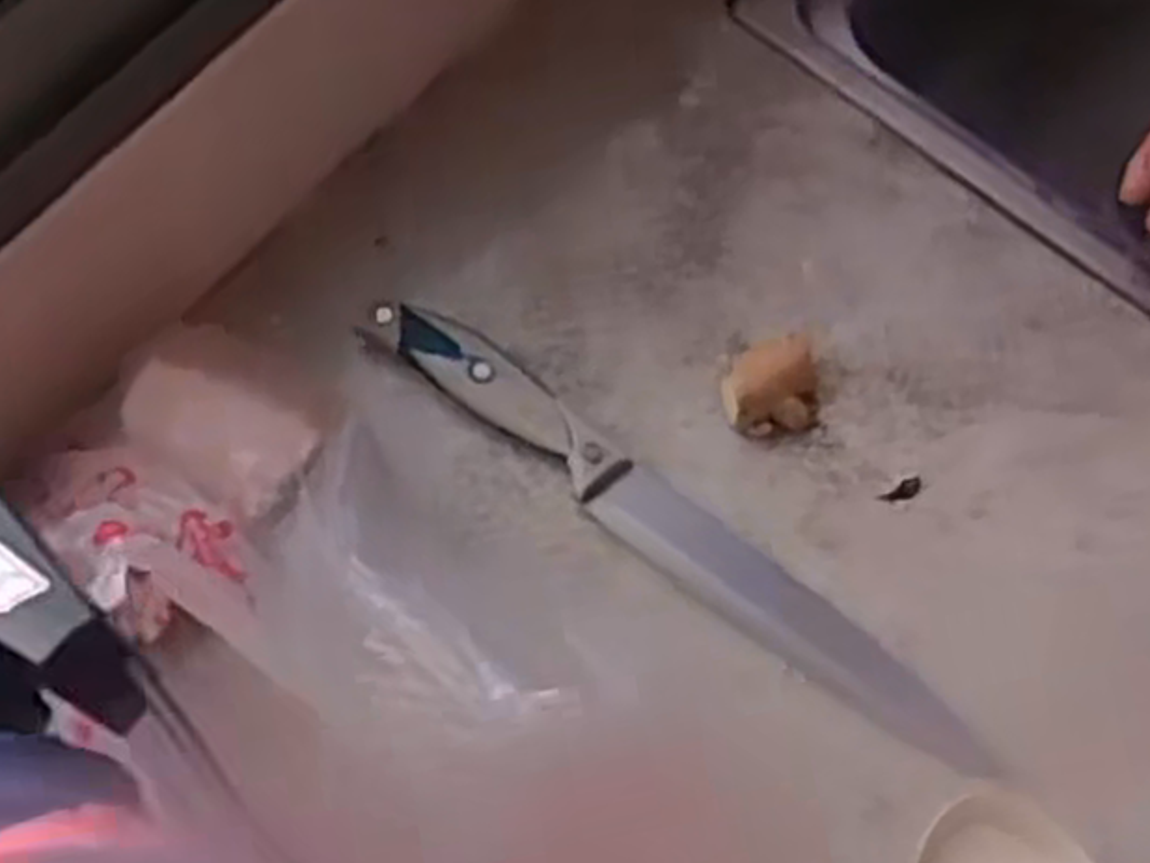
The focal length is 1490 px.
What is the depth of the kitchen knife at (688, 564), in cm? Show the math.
Opposite edges: (375, 306), (997, 780)
Physical span parallel to the image plane ≈ 32.1 cm
Span in the image = √((997 - 375)² + (780 - 306)²) = 782 px
Depth = focal length × physical span / span in the image = 1490 × 32.1 / 782 = 61.2 cm
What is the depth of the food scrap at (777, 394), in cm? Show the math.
Opposite edges: (771, 338), (771, 440)
Physical span parallel to the image plane ≈ 4.3 cm
Span in the image = 440 - 338 = 102 px
Depth = focal length × physical span / span in the image = 1490 × 4.3 / 102 = 62.8 cm
